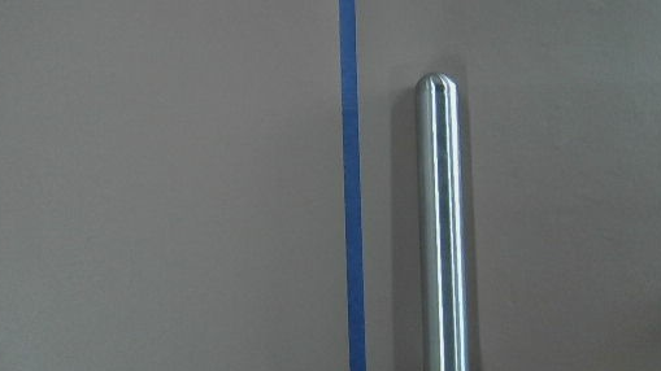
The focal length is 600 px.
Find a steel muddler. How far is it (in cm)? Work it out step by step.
Location: (440, 238)
Edges: (420, 239), (464, 239)
Apparent size = 464 - 420 = 44 px
True size ≈ 2.5 cm
Distance = focal length × true size / apparent size = 600 × 2.5 / 44 = 34.1 cm
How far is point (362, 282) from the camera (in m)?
0.36
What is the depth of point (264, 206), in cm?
36.5
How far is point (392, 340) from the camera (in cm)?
36.2
